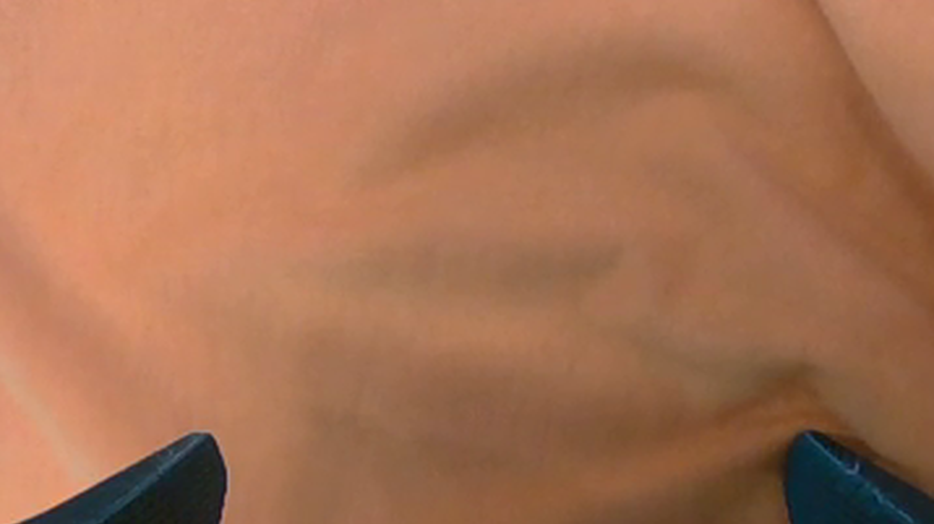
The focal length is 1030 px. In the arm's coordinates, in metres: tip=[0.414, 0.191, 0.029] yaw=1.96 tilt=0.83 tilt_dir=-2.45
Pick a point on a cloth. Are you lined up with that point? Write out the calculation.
Cloth: at (502, 108)
Spot straight below the gripper: (525, 444)
Error right in the picture ~ -0.003 m
Error up in the picture ~ 0.052 m
Picture right, in the arm's axes = (cos(yaw), sin(yaw)) = (cos(1.96), sin(1.96)) = (-0.379, 0.925)
Picture up, in the arm's axes = (-sin(yaw), cos(yaw)) = (-0.925, -0.379)
Move = error right * picture right + error up * picture up = -0.003 * (-0.379, 0.925) + 0.052 * (-0.925, -0.379) = (-0.047, -0.022) m
Target = tip + move = (0.414, 0.191) + (-0.047, -0.022) = (0.367, 0.169) m
Distance to move = sqrt((-0.047)**2 + (-0.022)**2) = 0.052 m
Lined up (within 0.02 m)? 0.052 >= 0.02, so no
